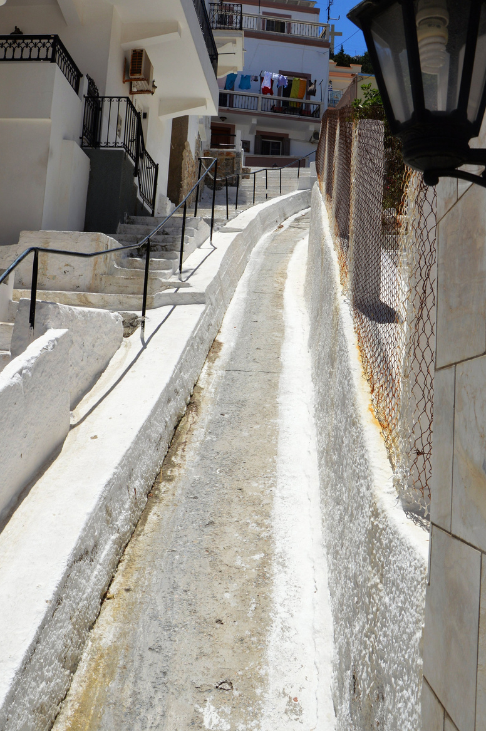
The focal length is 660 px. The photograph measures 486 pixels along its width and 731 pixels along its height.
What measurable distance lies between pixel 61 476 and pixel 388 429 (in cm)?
191

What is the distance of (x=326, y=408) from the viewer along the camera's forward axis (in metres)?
5.15

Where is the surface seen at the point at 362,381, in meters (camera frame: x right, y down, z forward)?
(0.71, 0.09, 3.93)

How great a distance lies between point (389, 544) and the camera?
2.53 meters

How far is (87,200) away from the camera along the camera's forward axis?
10.4 metres

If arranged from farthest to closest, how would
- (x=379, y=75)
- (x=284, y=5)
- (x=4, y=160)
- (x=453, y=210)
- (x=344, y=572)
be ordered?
(x=284, y=5) > (x=4, y=160) > (x=344, y=572) > (x=453, y=210) > (x=379, y=75)

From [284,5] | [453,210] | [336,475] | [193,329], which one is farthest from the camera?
[284,5]

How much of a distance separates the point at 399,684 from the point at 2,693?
1.45 metres

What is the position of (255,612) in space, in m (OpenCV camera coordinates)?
(0.06, 1.32, 3.67)

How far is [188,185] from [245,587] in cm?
1607

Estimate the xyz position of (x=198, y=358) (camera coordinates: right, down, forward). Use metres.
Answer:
(-0.44, -0.07, 6.52)

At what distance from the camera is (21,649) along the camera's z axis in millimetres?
2737

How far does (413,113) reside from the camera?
4.46ft

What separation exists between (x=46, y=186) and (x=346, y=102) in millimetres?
4249

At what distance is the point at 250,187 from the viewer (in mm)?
21658

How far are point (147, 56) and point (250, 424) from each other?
8815mm

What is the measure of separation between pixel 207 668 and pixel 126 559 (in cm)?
88

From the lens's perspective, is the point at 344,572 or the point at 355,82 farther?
the point at 355,82

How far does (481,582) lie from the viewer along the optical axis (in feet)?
5.06

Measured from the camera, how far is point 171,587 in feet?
12.3

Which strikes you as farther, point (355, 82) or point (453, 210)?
point (355, 82)

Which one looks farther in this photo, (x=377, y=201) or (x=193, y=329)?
(x=193, y=329)

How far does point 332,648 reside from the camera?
3508 mm
